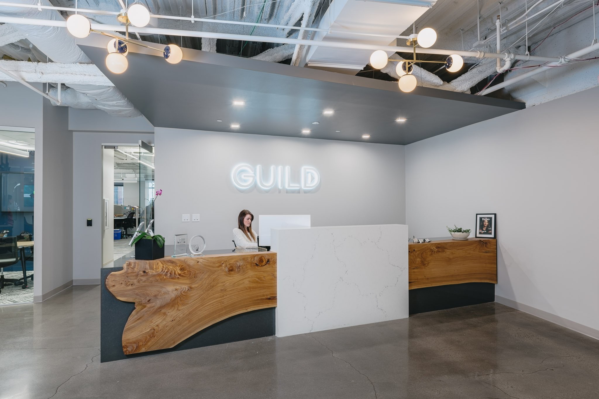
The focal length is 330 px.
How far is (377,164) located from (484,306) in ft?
10.4

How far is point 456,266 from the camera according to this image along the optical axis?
4.59 meters

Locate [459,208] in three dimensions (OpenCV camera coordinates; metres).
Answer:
(2.68, 0.16, 5.48)

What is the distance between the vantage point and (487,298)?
16.0ft

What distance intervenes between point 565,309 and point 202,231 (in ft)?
17.0

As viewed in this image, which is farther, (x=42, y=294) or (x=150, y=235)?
(x=42, y=294)

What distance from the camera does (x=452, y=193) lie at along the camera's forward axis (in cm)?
563

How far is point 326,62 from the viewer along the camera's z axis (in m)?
3.34

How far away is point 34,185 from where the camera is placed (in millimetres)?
4945

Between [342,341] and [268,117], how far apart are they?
124 inches

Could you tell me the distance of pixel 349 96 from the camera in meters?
3.88

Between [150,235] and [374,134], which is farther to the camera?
[374,134]

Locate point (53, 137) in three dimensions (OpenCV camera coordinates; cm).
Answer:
(-393, -99, 523)

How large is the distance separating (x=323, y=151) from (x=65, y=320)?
15.4ft

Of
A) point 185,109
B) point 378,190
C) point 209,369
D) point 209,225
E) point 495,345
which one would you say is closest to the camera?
point 209,369

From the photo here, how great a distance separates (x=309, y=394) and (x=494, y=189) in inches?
160

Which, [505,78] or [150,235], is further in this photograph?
[505,78]

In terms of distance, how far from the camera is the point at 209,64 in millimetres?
3025

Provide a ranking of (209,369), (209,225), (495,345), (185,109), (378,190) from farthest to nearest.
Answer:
(378,190)
(209,225)
(185,109)
(495,345)
(209,369)

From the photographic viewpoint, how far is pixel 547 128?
4.18 m

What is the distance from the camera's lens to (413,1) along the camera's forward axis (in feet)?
7.79

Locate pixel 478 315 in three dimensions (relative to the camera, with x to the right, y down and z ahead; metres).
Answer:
(2.35, 1.52, 4.30)

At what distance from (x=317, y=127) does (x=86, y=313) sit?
4.27 meters
